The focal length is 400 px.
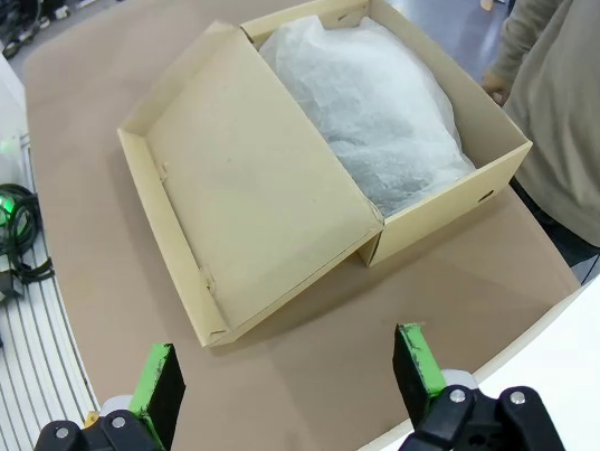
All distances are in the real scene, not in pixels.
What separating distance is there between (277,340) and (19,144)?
754mm

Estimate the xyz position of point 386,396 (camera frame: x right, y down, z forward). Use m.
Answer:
(0.092, 0.181, 0.397)

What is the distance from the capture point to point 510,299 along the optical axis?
0.43m

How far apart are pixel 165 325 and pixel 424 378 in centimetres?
39.1

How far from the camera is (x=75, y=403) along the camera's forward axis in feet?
1.71

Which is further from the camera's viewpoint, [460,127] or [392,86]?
[460,127]

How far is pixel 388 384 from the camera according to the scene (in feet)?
1.32

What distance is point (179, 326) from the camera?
0.44 m

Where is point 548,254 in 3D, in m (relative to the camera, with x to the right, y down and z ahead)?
(0.322, 0.036, 0.456)

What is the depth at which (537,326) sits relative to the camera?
1.167ft

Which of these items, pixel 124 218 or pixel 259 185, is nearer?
pixel 259 185

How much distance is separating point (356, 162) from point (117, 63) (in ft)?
1.62

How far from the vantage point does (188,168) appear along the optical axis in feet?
1.65

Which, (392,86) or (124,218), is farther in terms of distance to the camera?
(124,218)

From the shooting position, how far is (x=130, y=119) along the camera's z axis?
0.52m

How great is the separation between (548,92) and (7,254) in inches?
37.75

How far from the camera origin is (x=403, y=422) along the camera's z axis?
374mm
